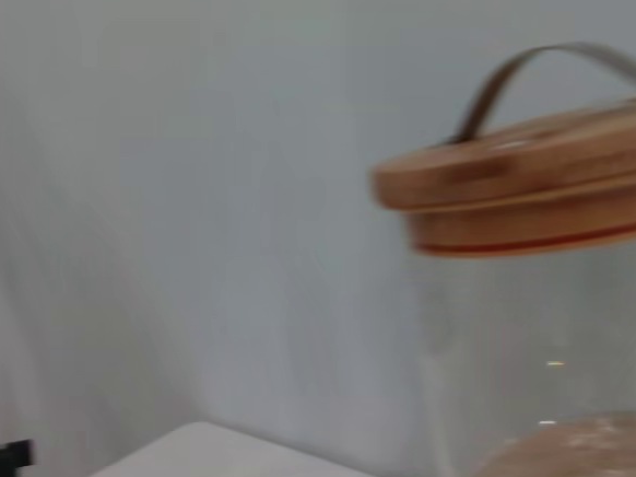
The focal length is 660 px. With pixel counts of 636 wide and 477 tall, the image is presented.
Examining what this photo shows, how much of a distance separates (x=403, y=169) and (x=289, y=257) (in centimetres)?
42.4

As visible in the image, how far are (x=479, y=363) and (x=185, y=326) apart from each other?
0.43 metres

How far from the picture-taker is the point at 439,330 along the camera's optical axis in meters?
0.54

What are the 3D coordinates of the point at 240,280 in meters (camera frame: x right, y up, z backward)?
(-0.082, -0.045, -0.711)

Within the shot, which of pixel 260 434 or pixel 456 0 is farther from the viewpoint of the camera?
pixel 260 434

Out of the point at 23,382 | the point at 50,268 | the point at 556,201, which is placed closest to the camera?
the point at 556,201

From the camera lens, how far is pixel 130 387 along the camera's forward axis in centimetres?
97.3

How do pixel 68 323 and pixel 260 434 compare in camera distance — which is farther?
pixel 68 323

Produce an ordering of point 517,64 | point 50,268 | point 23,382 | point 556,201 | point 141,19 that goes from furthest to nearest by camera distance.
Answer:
point 23,382, point 50,268, point 141,19, point 517,64, point 556,201

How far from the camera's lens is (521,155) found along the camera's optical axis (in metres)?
0.19

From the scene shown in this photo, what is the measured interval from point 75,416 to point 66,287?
26.4cm

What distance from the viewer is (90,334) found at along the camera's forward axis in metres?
1.01

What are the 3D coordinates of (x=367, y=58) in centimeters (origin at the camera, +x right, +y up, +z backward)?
(3.8, 13.8, -50.8)

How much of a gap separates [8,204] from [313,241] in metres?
0.68

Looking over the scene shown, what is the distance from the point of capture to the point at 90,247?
93.1 centimetres

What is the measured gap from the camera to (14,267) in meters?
1.14

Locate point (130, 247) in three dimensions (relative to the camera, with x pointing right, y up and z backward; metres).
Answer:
(-0.239, -0.012, -0.855)

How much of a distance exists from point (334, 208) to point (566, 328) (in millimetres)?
235

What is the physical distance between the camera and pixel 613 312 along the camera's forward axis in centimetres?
39.2

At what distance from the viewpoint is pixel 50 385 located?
1.19 m

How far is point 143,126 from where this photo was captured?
2.470 feet

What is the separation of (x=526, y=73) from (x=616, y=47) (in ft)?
0.19
